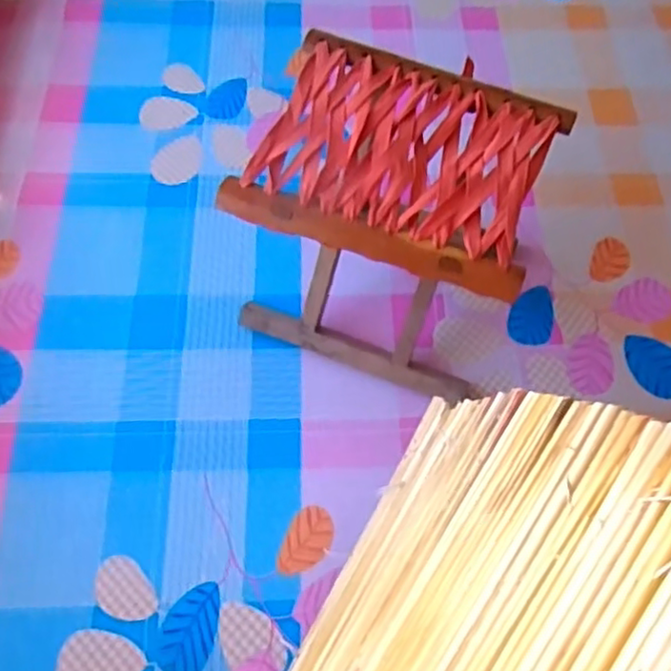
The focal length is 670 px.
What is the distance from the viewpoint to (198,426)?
75.5 cm

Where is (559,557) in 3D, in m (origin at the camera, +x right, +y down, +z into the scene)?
(0.100, 0.099, 0.298)

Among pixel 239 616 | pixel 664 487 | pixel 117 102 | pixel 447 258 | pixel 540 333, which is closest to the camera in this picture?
pixel 664 487

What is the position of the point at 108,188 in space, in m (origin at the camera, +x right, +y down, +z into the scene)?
(-0.297, -0.192, 0.871)

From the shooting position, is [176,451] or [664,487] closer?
[664,487]

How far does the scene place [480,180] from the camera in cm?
61.1

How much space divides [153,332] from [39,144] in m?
0.32

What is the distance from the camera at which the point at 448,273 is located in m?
0.58

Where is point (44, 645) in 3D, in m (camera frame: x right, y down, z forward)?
(-0.288, 0.306, 0.659)

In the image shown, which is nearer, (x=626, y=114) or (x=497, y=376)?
(x=497, y=376)

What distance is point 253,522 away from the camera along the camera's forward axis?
2.352ft

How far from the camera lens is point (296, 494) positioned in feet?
2.40

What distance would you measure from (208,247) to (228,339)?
12.8cm

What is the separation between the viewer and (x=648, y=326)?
0.83 m

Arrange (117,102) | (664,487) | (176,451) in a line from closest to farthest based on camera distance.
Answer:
(664,487) < (176,451) < (117,102)

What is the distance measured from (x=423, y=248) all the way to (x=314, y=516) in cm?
32.2

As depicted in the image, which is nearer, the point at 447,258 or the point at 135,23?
the point at 447,258

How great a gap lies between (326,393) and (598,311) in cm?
35.1

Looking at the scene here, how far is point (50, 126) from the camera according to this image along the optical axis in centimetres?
90.9

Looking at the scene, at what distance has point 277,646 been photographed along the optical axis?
0.67m

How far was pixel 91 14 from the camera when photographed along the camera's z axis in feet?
3.30

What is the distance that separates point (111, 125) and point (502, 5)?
0.63m

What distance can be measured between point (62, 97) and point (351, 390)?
58.9 cm
